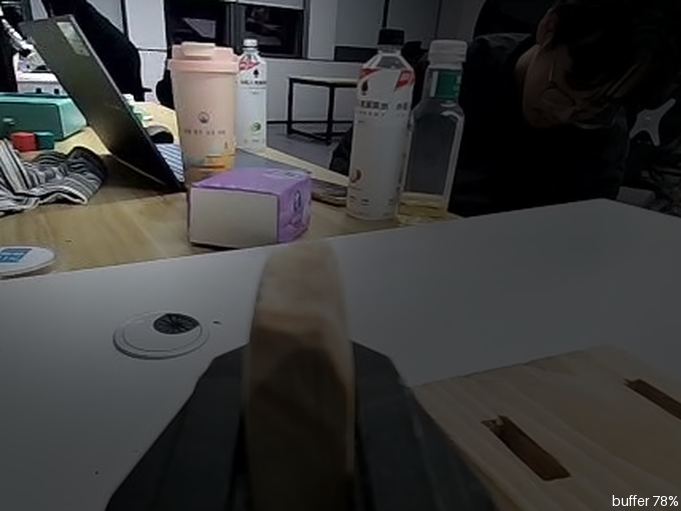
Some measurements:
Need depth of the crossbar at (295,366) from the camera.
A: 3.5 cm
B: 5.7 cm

B

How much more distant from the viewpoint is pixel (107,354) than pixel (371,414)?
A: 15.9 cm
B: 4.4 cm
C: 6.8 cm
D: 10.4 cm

A

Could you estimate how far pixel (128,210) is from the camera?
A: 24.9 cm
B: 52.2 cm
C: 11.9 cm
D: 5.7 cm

B

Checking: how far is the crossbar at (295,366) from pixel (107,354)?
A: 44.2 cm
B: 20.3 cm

B

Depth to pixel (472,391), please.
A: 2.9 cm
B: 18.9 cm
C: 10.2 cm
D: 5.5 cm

B

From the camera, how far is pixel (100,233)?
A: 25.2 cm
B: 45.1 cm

B

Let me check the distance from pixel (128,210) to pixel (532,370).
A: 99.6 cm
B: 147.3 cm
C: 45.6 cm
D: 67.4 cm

C

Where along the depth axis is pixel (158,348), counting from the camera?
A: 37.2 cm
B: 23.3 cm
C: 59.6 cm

B

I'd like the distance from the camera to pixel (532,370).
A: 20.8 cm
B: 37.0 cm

A

